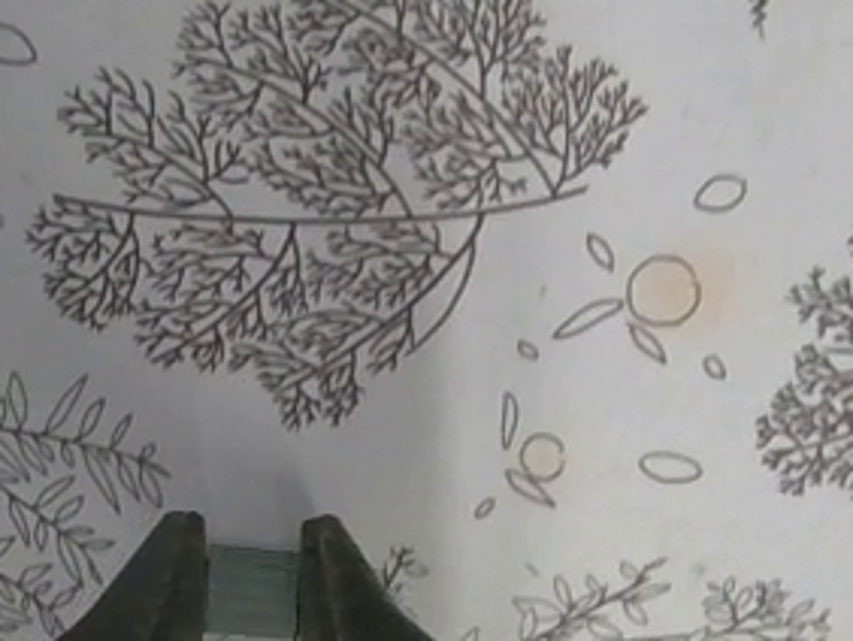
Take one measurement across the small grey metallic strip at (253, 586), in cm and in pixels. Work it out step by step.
Real span ≈ 1.2 cm
Endpoints: (249, 636), (257, 549)
Span in pixels = √((257 − 249)² + (636 − 549)²) = 87 px
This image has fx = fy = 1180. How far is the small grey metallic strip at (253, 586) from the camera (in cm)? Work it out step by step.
Distance = focal length × real span ÷ span in pixels = 1180 × 1.2 ÷ 87 = 16.3 cm
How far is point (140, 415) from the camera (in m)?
0.149
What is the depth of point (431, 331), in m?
0.146
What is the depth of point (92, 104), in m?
0.143
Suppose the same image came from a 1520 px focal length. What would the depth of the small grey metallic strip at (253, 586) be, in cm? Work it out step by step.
Distance = focal length × real span ÷ span in pixels = 1520 × 1.2 ÷ 87 = 21.0 cm
